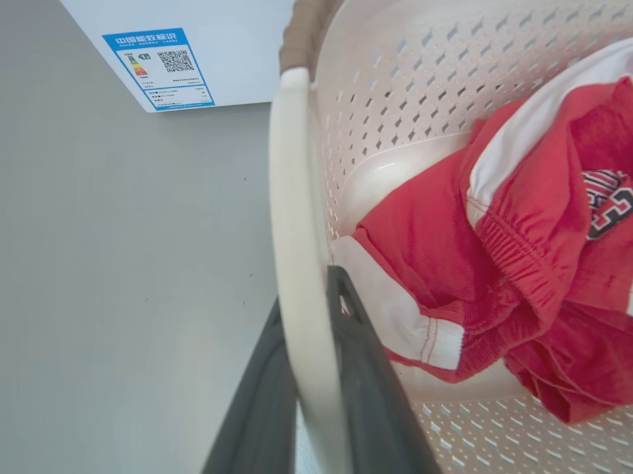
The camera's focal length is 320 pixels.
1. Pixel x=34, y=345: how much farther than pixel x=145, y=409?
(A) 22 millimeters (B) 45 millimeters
(B)
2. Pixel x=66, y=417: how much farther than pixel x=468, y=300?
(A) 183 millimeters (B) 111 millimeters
(B)
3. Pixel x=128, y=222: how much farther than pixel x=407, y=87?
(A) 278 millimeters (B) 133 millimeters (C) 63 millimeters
(B)
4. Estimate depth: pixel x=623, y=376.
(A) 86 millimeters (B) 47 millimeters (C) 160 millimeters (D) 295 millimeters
(C)
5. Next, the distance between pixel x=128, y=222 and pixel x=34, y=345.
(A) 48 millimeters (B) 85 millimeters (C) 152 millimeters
(C)
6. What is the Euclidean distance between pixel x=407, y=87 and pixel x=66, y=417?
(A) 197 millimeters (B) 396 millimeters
(B)
